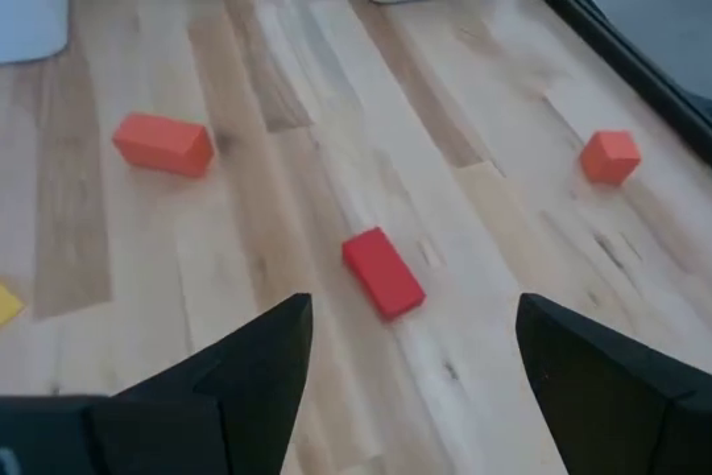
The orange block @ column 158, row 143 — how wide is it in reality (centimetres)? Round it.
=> Approximately 4 centimetres.
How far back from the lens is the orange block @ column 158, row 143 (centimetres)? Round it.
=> Approximately 31 centimetres.
